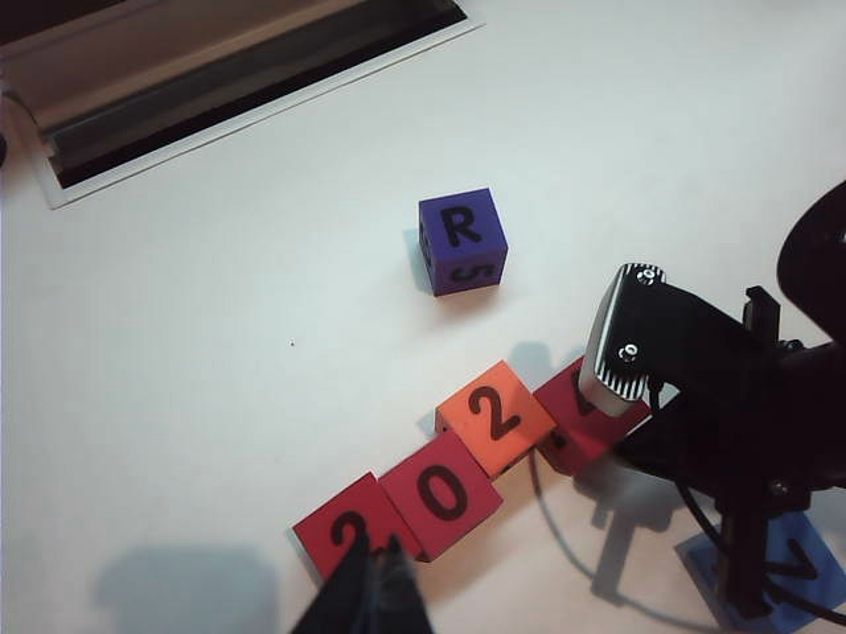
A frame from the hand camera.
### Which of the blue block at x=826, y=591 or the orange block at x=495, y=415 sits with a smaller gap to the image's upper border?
The orange block

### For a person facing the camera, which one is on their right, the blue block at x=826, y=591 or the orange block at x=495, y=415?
The orange block

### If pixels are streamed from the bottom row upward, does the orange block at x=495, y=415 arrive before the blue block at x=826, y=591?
No

